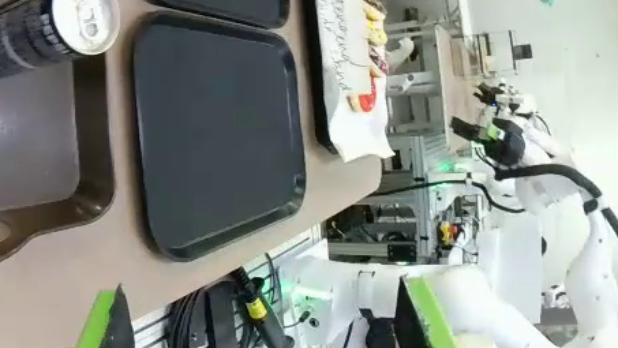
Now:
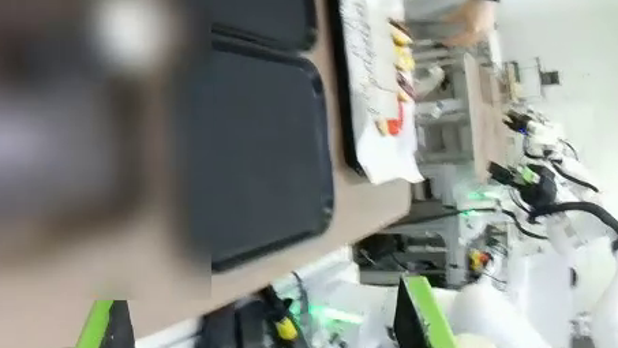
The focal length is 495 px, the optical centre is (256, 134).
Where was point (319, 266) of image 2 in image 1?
[290, 244]
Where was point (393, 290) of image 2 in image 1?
[367, 270]
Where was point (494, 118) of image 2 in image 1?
[465, 90]
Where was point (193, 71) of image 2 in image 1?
[159, 50]
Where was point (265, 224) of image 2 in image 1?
[235, 207]
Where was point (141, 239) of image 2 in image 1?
[107, 228]
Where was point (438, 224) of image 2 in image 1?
[408, 196]
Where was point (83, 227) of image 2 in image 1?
[47, 219]
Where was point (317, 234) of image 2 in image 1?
[288, 214]
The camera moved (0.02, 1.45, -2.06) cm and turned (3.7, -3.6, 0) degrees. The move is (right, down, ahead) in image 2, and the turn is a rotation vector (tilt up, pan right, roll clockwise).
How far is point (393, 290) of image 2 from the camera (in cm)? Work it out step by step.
Same point in image 1: (367, 270)
Lens distortion: too large to triangulate
Estimated depth ≈ 101.0 cm
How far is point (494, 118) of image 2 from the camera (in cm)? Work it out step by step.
Same point in image 1: (465, 90)
Lens distortion: too large to triangulate
Estimated depth ≈ 287.3 cm
